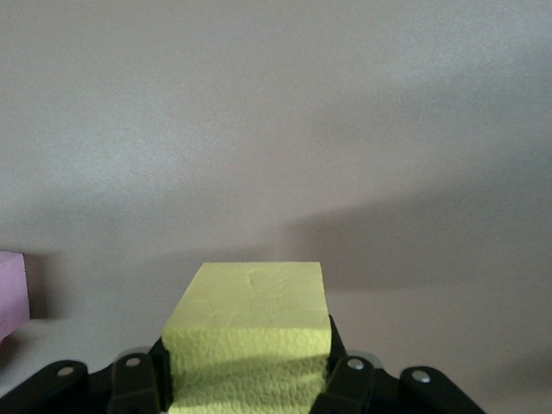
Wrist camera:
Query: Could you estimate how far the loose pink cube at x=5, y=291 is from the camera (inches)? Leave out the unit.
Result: 10.5
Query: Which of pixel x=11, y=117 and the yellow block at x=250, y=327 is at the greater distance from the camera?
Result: pixel x=11, y=117
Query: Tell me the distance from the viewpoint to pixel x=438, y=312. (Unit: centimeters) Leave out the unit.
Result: 26.6
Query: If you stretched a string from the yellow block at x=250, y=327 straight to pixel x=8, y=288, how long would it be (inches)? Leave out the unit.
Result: 9.8
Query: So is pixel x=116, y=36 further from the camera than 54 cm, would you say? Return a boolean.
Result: false
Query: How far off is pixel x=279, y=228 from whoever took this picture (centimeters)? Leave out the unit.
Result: 26.0
